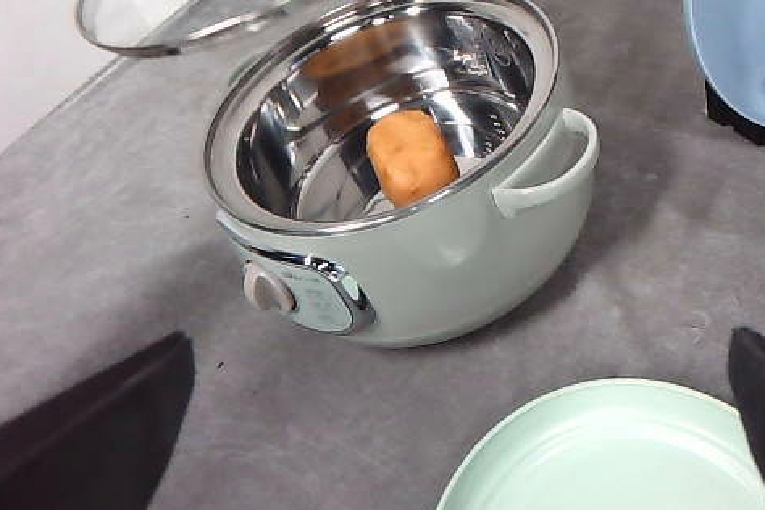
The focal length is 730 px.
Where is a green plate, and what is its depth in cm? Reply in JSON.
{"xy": [610, 472], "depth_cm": 38.8}
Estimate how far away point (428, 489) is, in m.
0.416
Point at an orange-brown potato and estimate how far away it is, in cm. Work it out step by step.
Position in the image: (409, 155)
Edge pixels: (376, 171), (443, 137)
Size in the image = √((443 − 376)² + (171 − 137)²) = 75 px
Real size ≈ 4.9 cm
Distance from the camera = focal length × real size / size in the image = 730 × 4.9 / 75 = 47.7 cm
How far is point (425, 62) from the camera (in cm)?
52.9
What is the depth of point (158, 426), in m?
0.103
